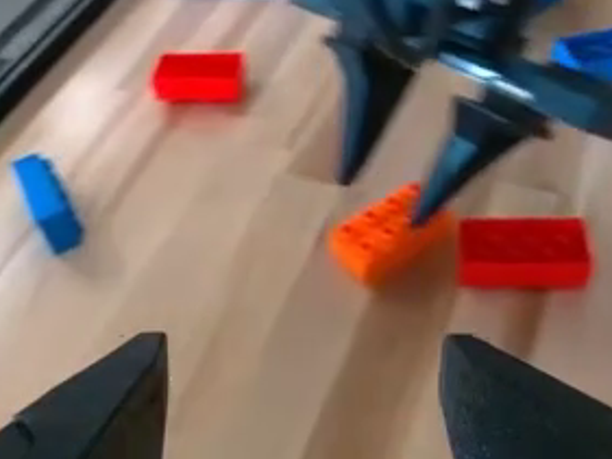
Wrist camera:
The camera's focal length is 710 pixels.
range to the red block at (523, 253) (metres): 0.37
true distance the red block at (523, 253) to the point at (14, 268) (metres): 0.30
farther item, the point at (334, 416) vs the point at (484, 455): point at (334, 416)
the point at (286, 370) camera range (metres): 0.37
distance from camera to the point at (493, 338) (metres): 0.37
